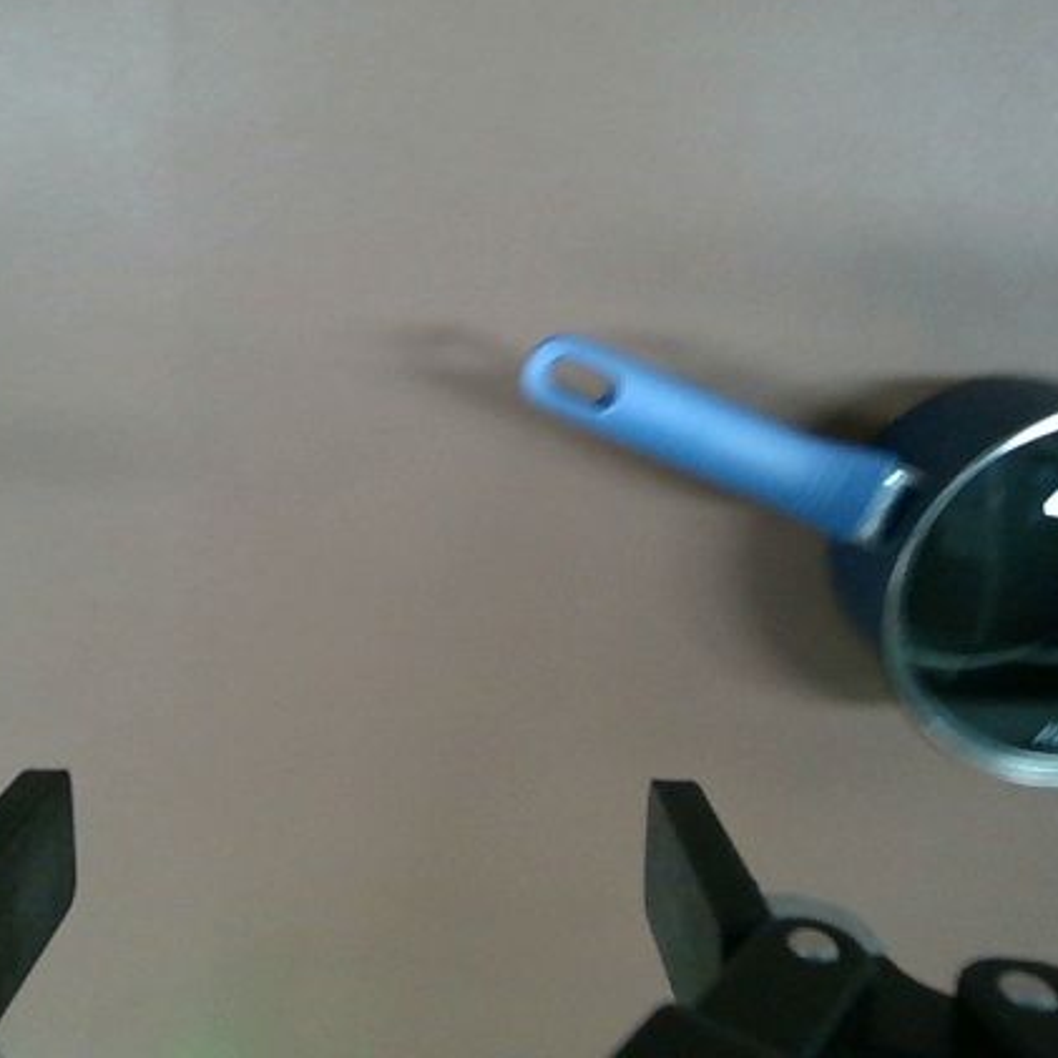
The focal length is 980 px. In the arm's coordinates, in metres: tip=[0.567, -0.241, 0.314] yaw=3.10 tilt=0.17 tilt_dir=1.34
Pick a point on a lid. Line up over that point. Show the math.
Lid: at (1036, 561)
Spot straight below the gripper: (421, 425)
Error right in the image ≈ 0.261 m
Error up in the image ≈ -0.046 m
Image right, in the arm's axes = (cos(yaw), sin(yaw)) = (cos(3.10), sin(3.10)) = (-0.999, 0.042)
Image up, in the arm's axes = (-sin(yaw), cos(yaw)) = (-0.042, -0.999)
Move = error right * image right + error up * image up = 0.261 * (-0.999, 0.042) + (-0.046) * (-0.042, -0.999) = (-0.259, 0.057) m
Target = tip + move = (0.567, -0.241) + (-0.259, 0.057) = (0.308, -0.184) m
Distance to move = sqrt((-0.259)^2 + 0.057^2) = 0.265 m
Lined up already (within 0.02 m)? 0.265 >= 0.02, so no
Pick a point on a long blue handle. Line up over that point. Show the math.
Long blue handle: at (835, 486)
Spot straight below the gripper: (421, 425)
Error right in the image ≈ 0.167 m
Error up in the image ≈ -0.007 m
Image right, in the arm's axes = (cos(yaw), sin(yaw)) = (cos(3.10), sin(3.10)) = (-0.999, 0.042)
Image up, in the arm's axes = (-sin(yaw), cos(yaw)) = (-0.042, -0.999)
Move = error right * image right + error up * image up = 0.167 * (-0.999, 0.042) + (-0.007) * (-0.042, -0.999) = (-0.167, 0.014) m
Target = tip + move = (0.567, -0.241) + (-0.167, 0.014) = (0.400, -0.227) m
Distance to move = sqrt((-0.167)^2 + 0.014^2) = 0.168 m
Lined up already (within 0.02 m)? 0.168 >= 0.02, so no
